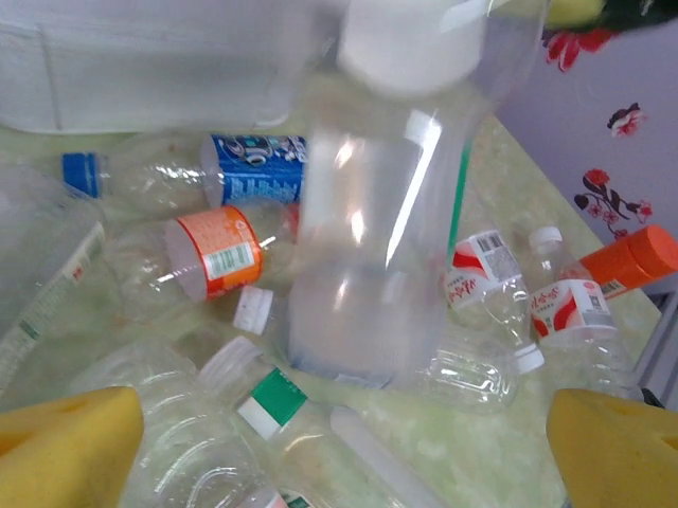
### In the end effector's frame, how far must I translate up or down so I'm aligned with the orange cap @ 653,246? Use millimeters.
down: 113 mm

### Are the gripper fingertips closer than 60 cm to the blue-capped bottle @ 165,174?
yes

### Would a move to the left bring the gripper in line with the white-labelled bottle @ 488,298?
no

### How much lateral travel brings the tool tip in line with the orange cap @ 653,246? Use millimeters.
right: 293 mm

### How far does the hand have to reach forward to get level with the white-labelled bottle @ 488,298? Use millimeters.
223 mm

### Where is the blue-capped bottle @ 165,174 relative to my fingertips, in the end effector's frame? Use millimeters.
left: 128 mm, down: 22 mm, forward: 214 mm

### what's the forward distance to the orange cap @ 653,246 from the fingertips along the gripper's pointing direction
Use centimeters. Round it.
28 cm

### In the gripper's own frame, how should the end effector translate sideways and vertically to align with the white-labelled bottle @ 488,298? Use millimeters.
right: 122 mm, down: 133 mm

